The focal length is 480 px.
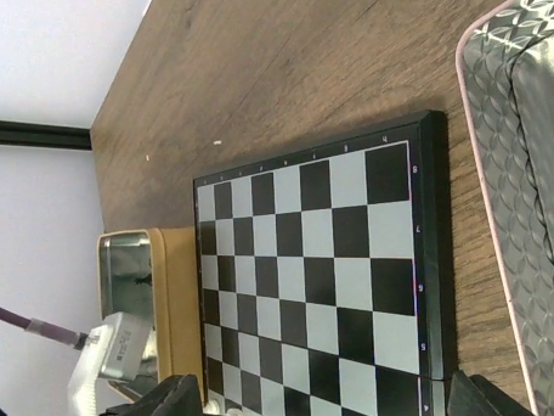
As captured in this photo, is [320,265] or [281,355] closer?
[320,265]

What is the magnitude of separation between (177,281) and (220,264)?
0.190ft

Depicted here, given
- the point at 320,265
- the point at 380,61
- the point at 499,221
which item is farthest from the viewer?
the point at 320,265

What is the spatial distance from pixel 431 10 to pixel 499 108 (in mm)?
87

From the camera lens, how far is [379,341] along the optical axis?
270mm

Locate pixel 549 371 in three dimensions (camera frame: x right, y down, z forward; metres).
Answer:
(0.109, 0.065, 0.177)

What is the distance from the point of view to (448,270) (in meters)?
0.245

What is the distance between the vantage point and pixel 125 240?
596mm

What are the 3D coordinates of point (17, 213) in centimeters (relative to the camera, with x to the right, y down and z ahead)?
(-40.7, 1.0, 77.8)

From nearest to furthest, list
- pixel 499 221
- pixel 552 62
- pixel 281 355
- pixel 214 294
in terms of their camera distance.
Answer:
pixel 499 221, pixel 552 62, pixel 281 355, pixel 214 294

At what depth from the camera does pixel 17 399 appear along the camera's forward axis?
67.2cm

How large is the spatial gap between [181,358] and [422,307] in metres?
0.281

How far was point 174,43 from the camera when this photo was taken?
1.782 ft

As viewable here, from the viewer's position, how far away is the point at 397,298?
0.851 feet

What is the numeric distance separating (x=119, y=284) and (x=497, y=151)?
0.517 metres

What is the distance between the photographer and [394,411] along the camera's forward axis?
26.1cm

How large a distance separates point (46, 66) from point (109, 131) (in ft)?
0.387

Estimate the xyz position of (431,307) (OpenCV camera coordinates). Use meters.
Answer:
(0.082, 0.052, 0.242)

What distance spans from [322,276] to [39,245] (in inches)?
24.14

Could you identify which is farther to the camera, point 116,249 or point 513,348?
point 116,249

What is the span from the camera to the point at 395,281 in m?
0.261

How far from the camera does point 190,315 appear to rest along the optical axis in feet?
1.514

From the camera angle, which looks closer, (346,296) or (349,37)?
(346,296)
